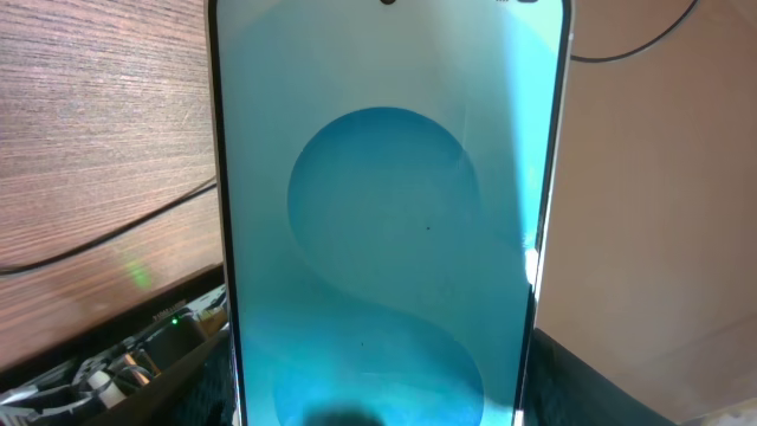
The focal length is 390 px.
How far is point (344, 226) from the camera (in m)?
0.085
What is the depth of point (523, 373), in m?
0.085
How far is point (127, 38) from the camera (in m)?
0.164
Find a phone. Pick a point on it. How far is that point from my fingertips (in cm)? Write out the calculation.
Where the fingertips would meet: at (375, 350), depth ≈ 9.5 cm
Phone: at (387, 98), depth ≈ 7.8 cm
Ahead = object depth − fingertip depth = 7.8 − 9.5 = -1.7 cm
Right of the fingertips ≈ 0.3 cm
Down from the fingertips ≈ -5.7 cm
Straight-line distance = √(ahead² + right² + down²) = √((-1.7)² + 0.3² + (-5.7)²) = 6.0 cm
